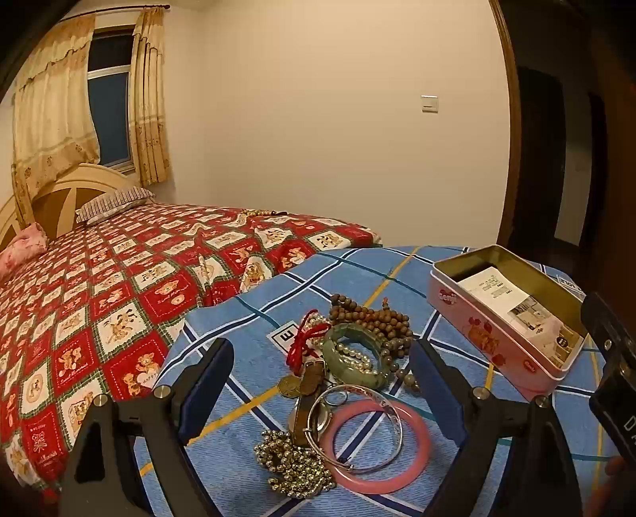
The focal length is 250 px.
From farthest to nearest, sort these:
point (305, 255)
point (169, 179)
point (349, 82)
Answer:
point (169, 179), point (349, 82), point (305, 255)

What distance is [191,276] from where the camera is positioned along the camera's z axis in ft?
1.115

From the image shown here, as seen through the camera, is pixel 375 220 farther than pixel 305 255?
Yes

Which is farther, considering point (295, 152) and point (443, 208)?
point (295, 152)

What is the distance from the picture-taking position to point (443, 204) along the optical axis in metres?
1.180

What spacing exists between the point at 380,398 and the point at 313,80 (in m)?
1.645

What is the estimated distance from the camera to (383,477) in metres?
0.115

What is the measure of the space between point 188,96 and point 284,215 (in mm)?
1997

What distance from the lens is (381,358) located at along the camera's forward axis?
7.95 inches

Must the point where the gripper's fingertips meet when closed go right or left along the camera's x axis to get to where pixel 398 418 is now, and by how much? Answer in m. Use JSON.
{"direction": "right", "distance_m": 0.059}

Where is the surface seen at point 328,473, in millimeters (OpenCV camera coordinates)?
(4, 124, 116)

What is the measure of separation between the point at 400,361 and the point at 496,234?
50.25 inches

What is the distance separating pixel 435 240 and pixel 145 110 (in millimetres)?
2386

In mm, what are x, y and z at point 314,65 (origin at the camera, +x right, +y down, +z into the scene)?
(-43, -1306, 1110)

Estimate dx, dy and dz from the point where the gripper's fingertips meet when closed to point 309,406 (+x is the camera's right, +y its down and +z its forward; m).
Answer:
(-0.008, 0.061, 0.030)

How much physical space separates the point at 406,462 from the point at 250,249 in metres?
0.398

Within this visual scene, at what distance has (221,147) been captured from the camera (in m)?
1.785

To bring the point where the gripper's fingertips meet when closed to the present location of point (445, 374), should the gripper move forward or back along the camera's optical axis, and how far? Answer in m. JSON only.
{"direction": "back", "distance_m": 0.055}

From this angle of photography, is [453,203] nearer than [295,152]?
Yes

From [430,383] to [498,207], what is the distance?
134.7 cm

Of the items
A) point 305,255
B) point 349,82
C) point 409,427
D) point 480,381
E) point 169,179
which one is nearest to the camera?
point 409,427

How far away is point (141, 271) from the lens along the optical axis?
1.250ft

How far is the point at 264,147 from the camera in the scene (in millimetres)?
1586

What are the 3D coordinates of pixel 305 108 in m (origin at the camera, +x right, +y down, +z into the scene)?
(-0.099, -1.053, 1.296)

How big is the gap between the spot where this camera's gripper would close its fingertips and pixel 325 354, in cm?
7.4

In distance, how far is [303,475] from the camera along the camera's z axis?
0.115 meters

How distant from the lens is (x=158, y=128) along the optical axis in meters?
1.444
